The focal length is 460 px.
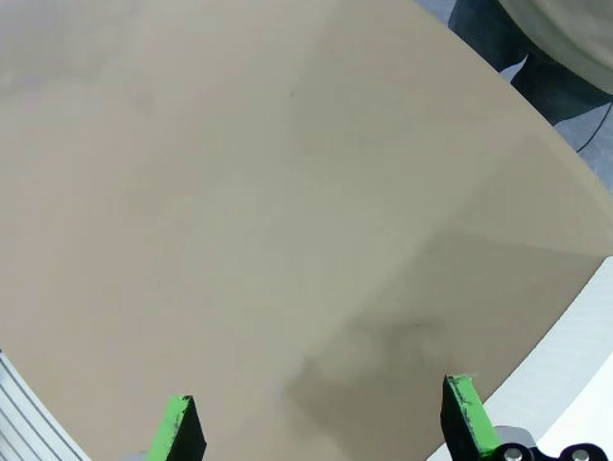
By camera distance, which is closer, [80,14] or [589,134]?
[80,14]

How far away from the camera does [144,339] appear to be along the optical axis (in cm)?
44.3

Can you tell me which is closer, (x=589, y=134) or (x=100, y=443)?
(x=100, y=443)

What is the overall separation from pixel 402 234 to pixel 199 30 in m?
0.313

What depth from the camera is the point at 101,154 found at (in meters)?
0.479

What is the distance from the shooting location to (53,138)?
49.7 centimetres

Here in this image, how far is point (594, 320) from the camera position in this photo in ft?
1.076

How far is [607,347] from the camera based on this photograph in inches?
10.81

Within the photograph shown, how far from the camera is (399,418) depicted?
0.388m

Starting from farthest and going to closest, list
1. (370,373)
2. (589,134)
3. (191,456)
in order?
(589,134), (370,373), (191,456)

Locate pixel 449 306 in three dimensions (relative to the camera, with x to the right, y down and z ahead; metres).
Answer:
(0.127, 0.067, 0.391)

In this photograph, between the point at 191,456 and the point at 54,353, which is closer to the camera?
the point at 191,456

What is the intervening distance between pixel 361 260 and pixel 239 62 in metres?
0.241

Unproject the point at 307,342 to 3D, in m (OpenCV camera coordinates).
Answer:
(0.000, 0.102, 0.412)

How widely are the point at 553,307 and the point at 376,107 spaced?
249 millimetres

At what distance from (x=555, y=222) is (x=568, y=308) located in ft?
0.277

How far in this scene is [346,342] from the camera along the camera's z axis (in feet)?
1.330

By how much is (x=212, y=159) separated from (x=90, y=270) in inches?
7.18

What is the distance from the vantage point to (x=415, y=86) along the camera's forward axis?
1.369 ft

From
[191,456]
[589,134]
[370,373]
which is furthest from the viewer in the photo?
[589,134]

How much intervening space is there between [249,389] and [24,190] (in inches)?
14.43

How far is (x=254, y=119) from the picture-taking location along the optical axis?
447mm

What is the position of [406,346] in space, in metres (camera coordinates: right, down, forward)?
(0.089, 0.103, 0.395)
